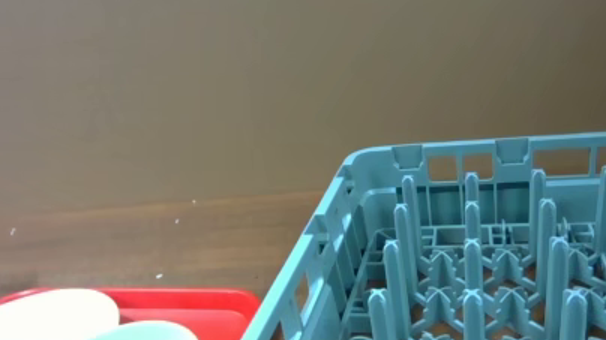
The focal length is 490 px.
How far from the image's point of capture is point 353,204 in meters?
0.432

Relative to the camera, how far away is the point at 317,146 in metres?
0.624

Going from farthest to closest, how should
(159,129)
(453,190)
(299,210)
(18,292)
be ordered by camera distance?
(159,129), (299,210), (18,292), (453,190)

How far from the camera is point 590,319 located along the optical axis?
30.8 centimetres

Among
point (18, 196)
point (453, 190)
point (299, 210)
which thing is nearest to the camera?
point (453, 190)

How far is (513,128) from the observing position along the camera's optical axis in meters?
0.556

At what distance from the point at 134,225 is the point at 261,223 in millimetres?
185

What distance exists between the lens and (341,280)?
36.6 centimetres

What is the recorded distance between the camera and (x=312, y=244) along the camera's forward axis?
31.9cm

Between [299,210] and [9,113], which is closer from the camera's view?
[299,210]

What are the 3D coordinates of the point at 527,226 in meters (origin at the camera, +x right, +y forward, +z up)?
(0.197, 0.404, -0.050)

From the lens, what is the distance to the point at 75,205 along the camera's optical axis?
29.49 inches

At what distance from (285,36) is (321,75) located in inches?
2.36

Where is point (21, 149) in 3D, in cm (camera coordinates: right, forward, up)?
(-38.5, 73.1, 2.7)

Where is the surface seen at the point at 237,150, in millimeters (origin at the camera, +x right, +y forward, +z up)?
(-82, 652, 24)

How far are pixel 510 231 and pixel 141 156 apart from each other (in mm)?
492

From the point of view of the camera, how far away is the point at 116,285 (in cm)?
52.1

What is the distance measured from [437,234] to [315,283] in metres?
0.161

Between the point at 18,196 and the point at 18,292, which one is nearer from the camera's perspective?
the point at 18,292

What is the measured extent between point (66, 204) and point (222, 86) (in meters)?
0.315

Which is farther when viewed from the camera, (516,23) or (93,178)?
(93,178)

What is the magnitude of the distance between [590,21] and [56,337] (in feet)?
1.987

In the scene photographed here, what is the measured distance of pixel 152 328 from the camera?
35.3cm
